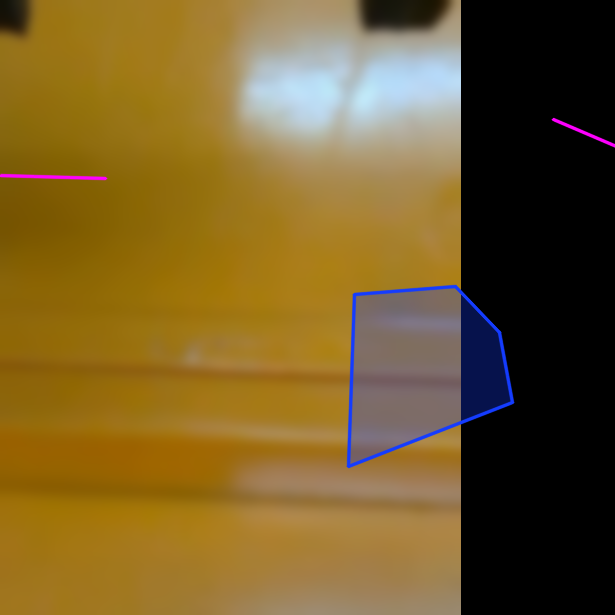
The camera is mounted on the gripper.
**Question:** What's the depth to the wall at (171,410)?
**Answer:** 6.4 inches

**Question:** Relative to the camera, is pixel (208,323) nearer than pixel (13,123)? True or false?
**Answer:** True

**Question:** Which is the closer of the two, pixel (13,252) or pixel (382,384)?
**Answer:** Pixel (382,384)

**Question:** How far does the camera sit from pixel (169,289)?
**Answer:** 9.6 inches

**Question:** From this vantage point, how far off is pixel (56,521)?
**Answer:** 8.4 inches

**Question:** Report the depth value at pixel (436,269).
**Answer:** 9.9 inches

